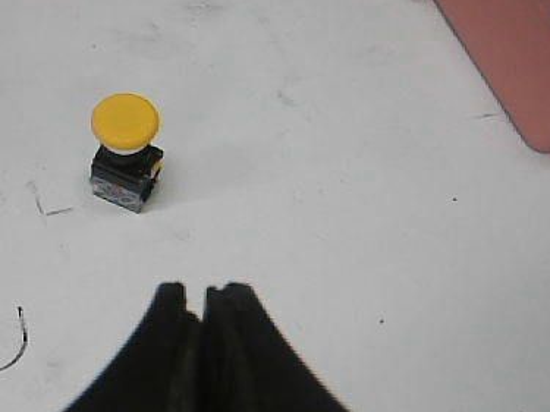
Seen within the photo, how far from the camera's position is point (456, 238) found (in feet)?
1.545

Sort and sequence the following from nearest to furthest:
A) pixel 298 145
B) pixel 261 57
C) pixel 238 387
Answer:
pixel 238 387 < pixel 298 145 < pixel 261 57

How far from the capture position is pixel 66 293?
41.2cm

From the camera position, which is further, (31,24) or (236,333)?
(31,24)

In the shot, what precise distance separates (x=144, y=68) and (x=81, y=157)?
88 mm

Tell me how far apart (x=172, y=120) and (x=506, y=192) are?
0.228 m

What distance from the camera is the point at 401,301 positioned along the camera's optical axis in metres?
0.442

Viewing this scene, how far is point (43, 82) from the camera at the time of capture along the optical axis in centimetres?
48.6

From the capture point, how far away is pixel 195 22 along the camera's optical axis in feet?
1.752

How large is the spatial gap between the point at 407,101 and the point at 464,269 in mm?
132

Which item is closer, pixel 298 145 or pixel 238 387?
pixel 238 387

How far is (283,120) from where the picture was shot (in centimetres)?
50.1

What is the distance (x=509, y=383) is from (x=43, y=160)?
1.018ft

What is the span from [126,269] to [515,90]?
11.47 inches

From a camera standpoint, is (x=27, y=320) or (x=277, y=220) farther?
(x=277, y=220)

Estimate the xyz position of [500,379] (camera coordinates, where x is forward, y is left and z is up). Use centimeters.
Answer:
(42.6, -12.6, -9.7)

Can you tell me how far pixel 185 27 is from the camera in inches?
20.87

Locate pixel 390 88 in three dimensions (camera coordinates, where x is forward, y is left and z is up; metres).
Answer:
(0.528, -0.084, 0.085)

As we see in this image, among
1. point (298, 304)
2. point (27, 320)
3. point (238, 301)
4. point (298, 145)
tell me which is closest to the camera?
point (238, 301)

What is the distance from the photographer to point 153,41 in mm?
519

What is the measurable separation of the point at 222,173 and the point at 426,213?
0.441ft

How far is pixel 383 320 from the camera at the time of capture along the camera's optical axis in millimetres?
434

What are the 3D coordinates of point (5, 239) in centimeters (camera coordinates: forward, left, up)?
(42.3, 16.2, -2.0)
